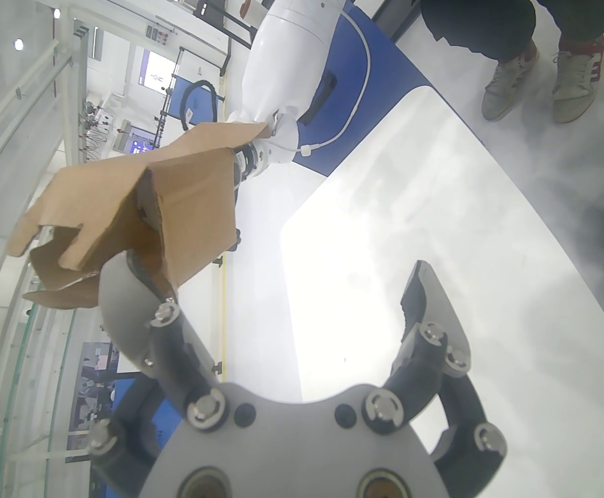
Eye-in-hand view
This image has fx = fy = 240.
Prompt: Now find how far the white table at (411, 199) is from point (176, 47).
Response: 275.3 in

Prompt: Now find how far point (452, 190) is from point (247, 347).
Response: 96.8 in

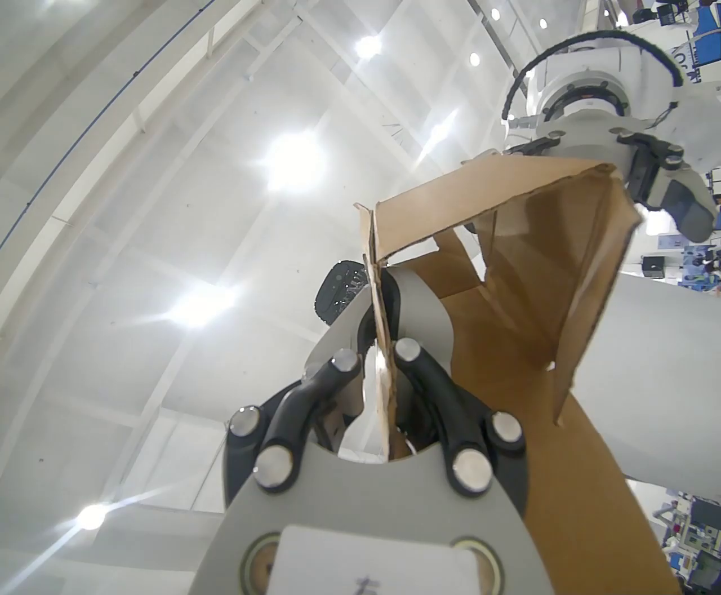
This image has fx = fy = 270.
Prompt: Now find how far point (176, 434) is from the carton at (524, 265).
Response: 199.4 in

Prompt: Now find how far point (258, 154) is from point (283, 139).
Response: 16.6 in

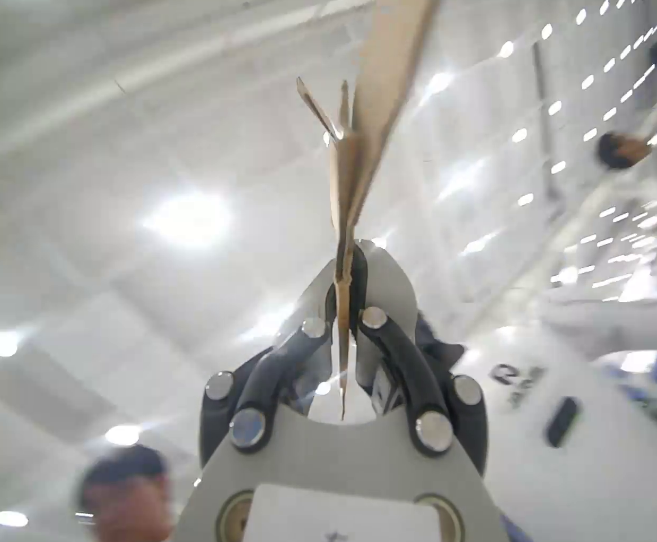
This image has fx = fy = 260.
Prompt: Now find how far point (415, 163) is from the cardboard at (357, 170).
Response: 183.4 in

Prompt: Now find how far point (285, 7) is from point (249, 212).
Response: 113.3 in

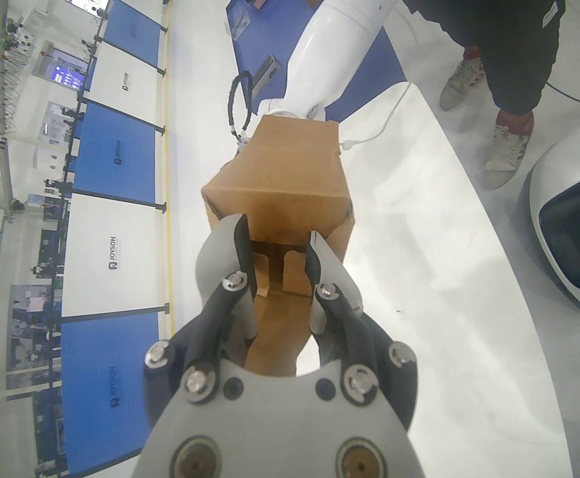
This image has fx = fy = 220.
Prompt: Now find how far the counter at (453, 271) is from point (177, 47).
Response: 210.5 in

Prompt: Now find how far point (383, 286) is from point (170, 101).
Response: 179.4 in

